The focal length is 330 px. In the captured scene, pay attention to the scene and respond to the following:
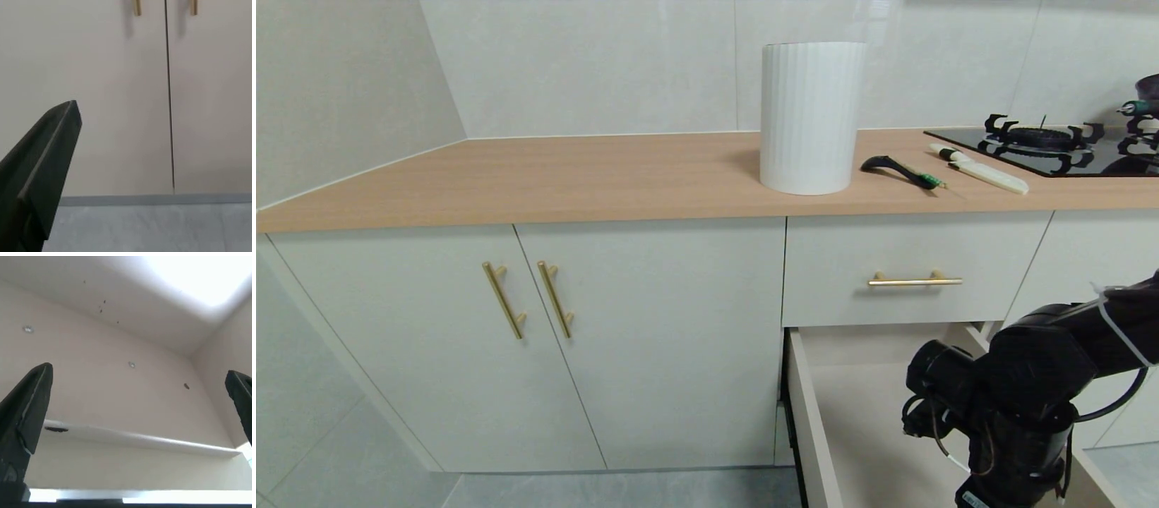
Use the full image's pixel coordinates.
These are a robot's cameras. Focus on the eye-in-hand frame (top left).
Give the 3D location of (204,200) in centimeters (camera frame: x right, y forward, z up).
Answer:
(20.4, 83.0, -19.5)

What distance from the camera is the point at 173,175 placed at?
0.715 m

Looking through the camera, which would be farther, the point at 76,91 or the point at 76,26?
the point at 76,91

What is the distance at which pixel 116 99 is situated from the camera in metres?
0.591

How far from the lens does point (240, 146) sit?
2.083 ft

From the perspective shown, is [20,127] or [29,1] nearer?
[29,1]

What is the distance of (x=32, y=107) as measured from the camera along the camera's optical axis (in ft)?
2.047

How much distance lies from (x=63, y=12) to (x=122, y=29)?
88mm

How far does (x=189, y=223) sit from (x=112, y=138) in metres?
0.323

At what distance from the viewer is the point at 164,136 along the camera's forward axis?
63.9 cm

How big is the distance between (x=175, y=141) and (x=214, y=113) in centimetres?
10.2

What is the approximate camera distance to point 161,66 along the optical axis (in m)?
0.535

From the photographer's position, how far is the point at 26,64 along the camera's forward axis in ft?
1.846

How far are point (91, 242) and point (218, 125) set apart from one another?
0.433m

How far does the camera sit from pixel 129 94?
58.0 cm

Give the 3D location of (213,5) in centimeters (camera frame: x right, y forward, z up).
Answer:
(12.5, 45.5, 17.3)

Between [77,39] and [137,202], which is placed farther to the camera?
[137,202]
